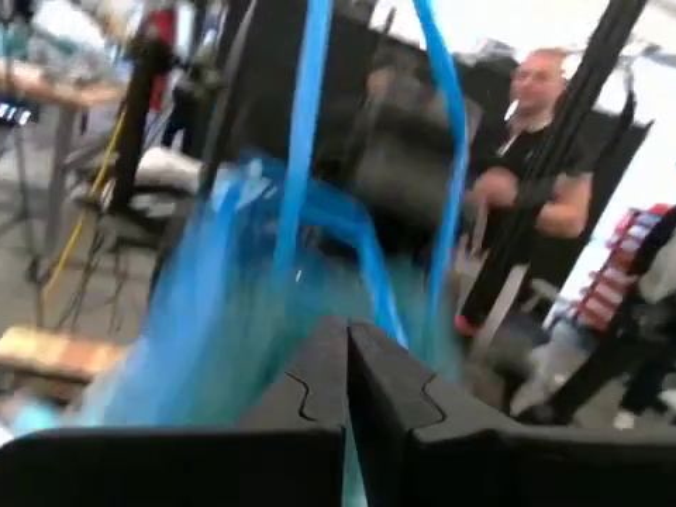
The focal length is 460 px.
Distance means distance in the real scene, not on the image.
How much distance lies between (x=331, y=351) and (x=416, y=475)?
0.027 meters

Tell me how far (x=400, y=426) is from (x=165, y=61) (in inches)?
42.98

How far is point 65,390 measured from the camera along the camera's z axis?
28.88 inches

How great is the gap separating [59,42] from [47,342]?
2320 millimetres

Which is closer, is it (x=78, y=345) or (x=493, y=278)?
(x=493, y=278)

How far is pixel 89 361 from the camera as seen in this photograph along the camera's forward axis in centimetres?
82.4

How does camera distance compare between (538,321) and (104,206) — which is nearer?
(104,206)

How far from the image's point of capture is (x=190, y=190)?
125.2 cm

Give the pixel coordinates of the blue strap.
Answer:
[295,211]

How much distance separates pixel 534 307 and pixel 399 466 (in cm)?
327.7

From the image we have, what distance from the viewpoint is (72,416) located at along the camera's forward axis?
2.154ft

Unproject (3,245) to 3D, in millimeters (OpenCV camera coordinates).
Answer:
(-2090, -49, 2709)

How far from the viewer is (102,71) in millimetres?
2727

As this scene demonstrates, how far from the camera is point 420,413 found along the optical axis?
0.063m

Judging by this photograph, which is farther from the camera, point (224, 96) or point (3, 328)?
point (3, 328)

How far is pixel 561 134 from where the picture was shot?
668 mm

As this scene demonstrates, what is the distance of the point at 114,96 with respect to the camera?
2568mm

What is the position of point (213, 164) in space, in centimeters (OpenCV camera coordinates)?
(-32.7, -23.3, 117.8)
